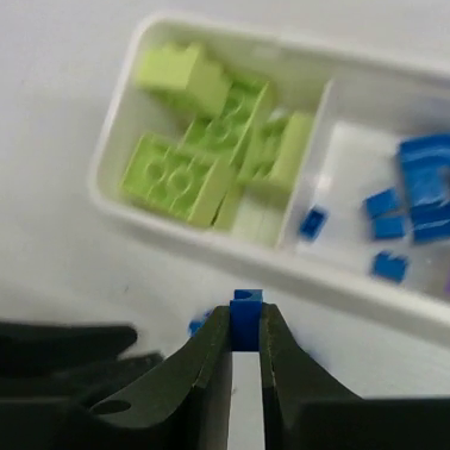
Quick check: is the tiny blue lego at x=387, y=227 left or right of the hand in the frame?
right

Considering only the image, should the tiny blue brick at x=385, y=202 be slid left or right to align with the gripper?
left

